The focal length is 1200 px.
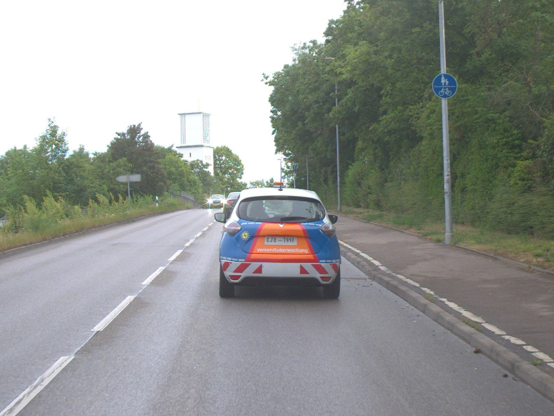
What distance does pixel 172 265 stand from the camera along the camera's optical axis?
23826 mm

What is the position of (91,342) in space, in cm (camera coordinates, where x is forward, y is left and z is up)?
(1216, 188, -135)

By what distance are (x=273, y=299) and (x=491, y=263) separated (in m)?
7.12

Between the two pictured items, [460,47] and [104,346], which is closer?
[104,346]

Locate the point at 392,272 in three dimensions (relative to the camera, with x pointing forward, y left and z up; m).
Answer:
(21.59, -2.07, -1.15)

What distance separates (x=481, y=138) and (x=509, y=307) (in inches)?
893

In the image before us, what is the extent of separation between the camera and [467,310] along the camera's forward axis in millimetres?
14424

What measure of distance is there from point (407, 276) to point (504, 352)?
30.4 ft

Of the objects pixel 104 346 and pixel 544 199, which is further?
pixel 544 199

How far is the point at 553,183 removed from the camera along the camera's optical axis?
2680 cm

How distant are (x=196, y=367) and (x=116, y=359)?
0.81 metres

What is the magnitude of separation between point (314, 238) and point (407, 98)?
35.2 m

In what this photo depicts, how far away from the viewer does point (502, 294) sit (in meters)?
16.4

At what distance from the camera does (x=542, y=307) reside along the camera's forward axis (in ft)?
47.5

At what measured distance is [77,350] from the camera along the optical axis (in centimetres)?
1160

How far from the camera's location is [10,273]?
70.2 ft

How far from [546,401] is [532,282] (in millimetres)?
9229

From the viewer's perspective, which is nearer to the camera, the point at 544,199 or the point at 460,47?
the point at 544,199

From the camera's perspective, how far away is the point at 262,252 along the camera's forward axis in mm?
15923

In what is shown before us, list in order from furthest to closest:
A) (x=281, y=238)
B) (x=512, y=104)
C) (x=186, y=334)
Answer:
(x=512, y=104) > (x=281, y=238) > (x=186, y=334)

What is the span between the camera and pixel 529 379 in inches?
380

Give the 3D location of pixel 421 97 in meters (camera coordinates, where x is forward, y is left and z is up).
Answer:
(45.82, -5.47, 4.16)

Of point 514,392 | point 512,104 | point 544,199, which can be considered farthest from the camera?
point 512,104
